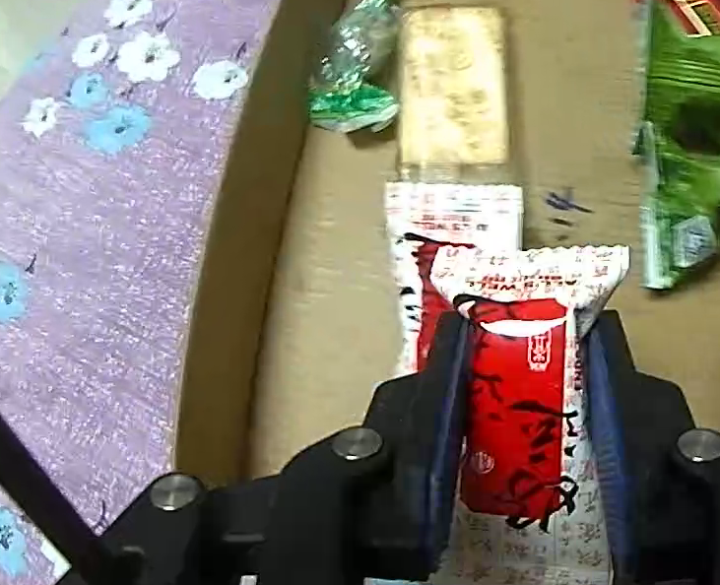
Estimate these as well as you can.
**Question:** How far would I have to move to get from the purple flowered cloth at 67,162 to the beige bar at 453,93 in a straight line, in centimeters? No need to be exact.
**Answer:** Around 14cm

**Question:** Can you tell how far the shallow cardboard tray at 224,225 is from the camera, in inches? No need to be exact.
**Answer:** Around 6in

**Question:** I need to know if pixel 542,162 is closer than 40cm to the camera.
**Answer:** Yep

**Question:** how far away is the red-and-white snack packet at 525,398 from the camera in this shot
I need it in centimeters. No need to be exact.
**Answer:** Around 10cm

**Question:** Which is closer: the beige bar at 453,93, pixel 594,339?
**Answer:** Pixel 594,339

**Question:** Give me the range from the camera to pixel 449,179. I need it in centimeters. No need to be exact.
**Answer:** Around 18cm

